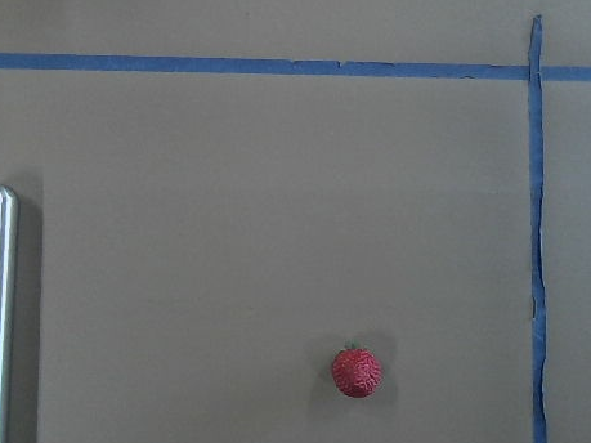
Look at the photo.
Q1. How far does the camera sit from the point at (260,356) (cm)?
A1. about 38.3 cm

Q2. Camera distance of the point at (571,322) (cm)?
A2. about 40.6 cm

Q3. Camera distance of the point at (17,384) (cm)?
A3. about 36.6 cm

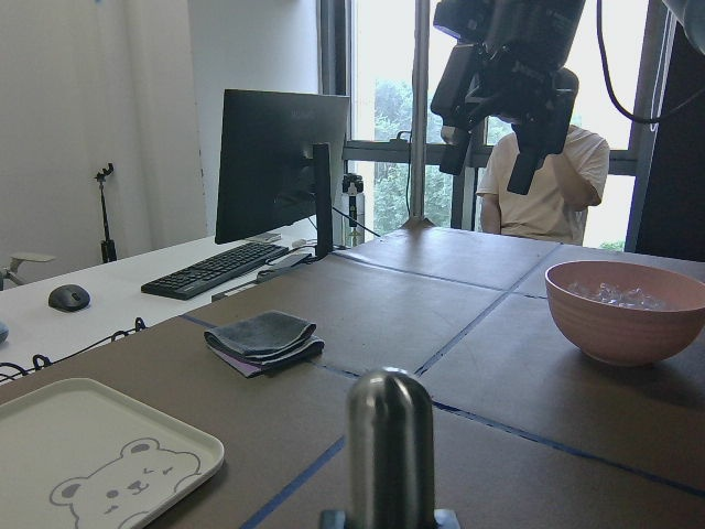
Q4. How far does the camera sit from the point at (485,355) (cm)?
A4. about 67.8 cm

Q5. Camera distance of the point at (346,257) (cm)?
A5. about 113.2 cm

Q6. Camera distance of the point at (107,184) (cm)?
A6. about 273.0 cm

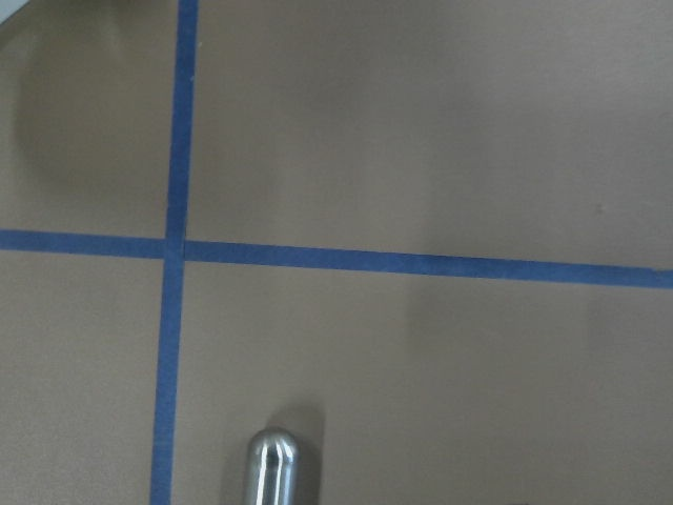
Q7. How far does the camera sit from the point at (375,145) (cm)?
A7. about 23.6 cm

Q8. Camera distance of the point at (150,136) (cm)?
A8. about 23.4 cm

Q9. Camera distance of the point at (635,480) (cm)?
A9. about 23.6 cm

